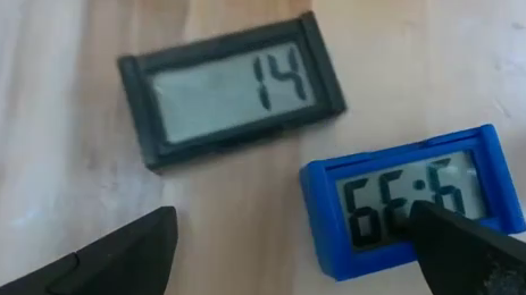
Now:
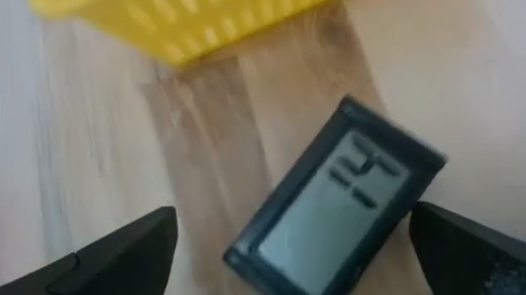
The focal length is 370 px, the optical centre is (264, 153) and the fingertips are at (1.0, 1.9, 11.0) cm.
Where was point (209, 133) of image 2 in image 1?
out of view
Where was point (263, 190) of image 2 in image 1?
[174, 40]
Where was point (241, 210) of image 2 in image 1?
[143, 48]
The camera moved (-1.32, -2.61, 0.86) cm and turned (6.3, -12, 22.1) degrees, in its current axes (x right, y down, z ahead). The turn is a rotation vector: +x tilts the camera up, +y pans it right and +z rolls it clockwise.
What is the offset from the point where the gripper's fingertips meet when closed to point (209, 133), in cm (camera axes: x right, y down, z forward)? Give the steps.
Match in image 1: out of view, so can't triangulate
Depth ≈ 13.5 cm
Right of the camera = (x − centre x) × depth / focal length = (209 − 264) × 13.5 / 370 = -2.0 cm
Down from the camera = (y − centre y) × depth / focal length = (133 − 153) × 13.5 / 370 = -0.7 cm
From the fingertips = (right, down, depth) − fingertips = (-2.0, -0.7, 13.5) − (1.0, 1.9, 11.0) = (-3.0, -2.6, 2.5) cm
Between the fingers? no
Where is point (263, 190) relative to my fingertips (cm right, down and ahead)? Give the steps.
Match in image 1: (174, 40)
Lens distortion: small
With the camera's turn undone = (174, 40) rotated by (-6.3, 12, -22.1) degrees = (227, 111)
Shift in y = 111 − 190 = -79 px
Pixels from centre = 111 − 153 = -42 px
Depth = (focal length × move down − pixels from centre × move ahead) / shift = (370 × (-2.61) − (-42) × 0.86) / (-79) = (-965.7 − (-36.12)) / (-79) = -929.58 / (-79) = 11.8 cm
Right of the camera = (x − centre x) × depth / focal length = (263 − 264) × 11.8 / 370 = 0.0 cm
Down from the camera = (y − centre y) × depth / focal length = (190 − 153) × 11.8 / 370 = 1.2 cm
From the fingertips = (right, down, depth) − fingertips = (0.0, 1.2, 11.8) − (1.0, 1.9, 11.0) = (-1.0, -0.7, 0.8) cm
Between the fingers? maybe
